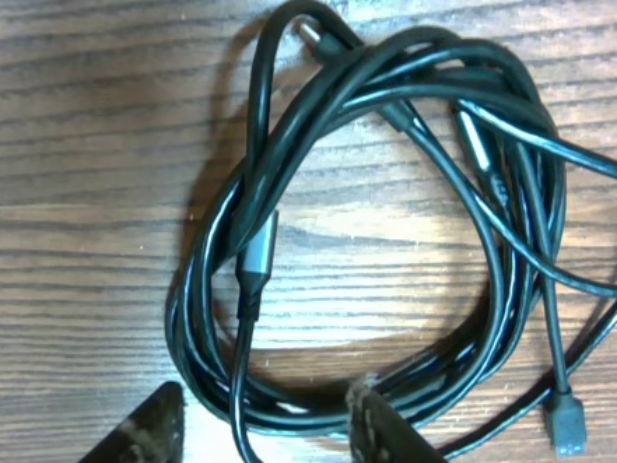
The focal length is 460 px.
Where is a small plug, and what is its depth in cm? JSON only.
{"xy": [567, 425], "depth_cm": 19.7}
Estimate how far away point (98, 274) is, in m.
0.153
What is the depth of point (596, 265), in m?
0.175
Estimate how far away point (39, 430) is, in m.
0.175
